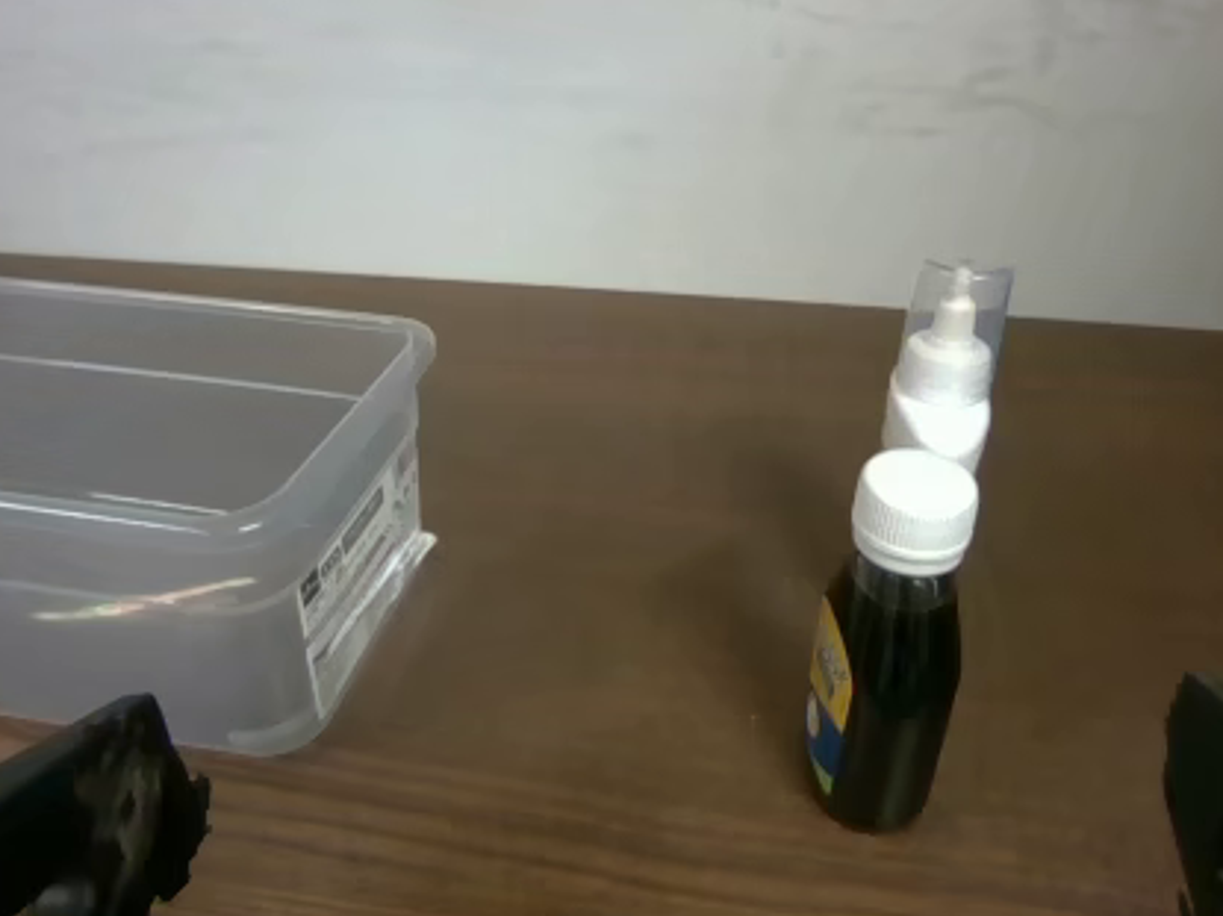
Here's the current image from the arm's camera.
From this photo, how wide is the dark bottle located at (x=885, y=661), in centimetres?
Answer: 3.7 centimetres.
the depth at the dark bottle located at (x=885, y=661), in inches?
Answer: 9.9 inches.
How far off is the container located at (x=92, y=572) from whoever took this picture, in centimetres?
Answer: 26.1 centimetres.
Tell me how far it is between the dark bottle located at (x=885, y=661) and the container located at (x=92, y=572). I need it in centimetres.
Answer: 21.6 centimetres.
